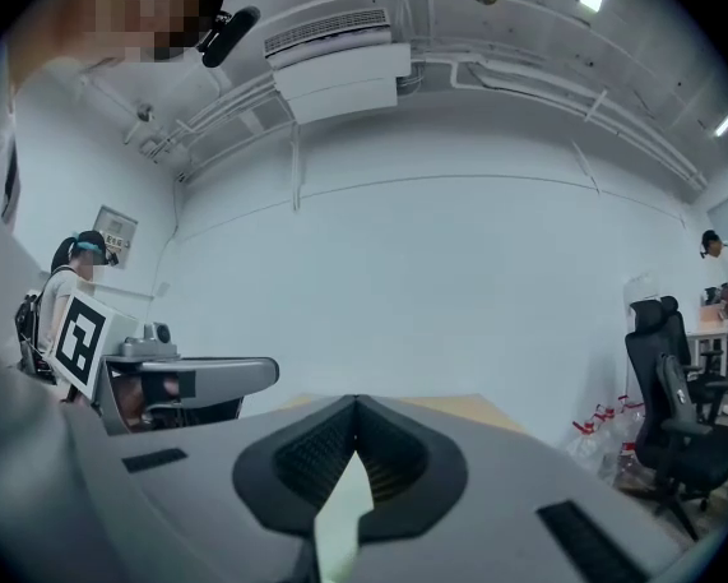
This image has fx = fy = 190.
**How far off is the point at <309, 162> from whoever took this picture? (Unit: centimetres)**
142.3

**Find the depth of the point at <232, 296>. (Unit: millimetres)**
1288

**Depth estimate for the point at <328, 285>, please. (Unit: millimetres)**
1167

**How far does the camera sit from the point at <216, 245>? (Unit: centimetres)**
143.0

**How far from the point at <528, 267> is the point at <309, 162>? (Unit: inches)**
70.4

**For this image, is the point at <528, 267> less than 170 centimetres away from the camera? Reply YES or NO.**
YES

